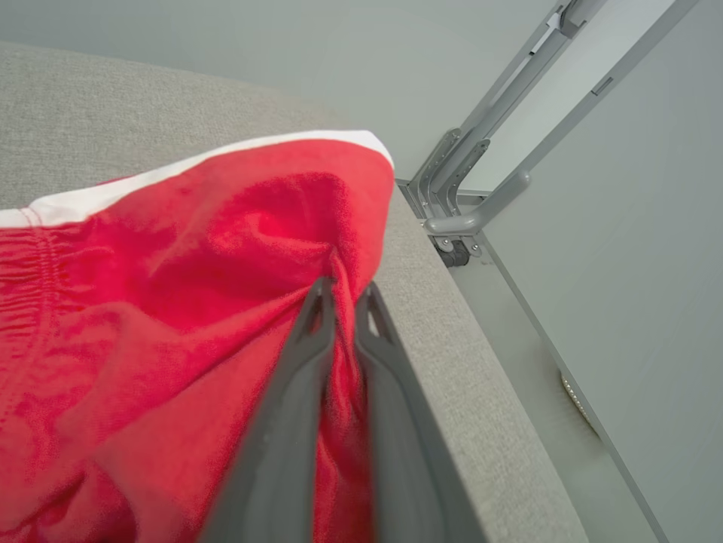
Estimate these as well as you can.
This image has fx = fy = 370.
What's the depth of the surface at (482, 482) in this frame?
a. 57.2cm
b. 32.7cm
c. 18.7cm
c.
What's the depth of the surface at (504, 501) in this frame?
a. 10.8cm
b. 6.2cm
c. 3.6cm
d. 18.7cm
d.
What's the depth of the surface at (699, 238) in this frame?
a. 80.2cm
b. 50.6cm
b.
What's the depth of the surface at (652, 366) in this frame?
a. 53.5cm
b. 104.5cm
a.
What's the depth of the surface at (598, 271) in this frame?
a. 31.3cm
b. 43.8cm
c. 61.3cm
c.
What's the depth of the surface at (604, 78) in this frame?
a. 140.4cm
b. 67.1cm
b.
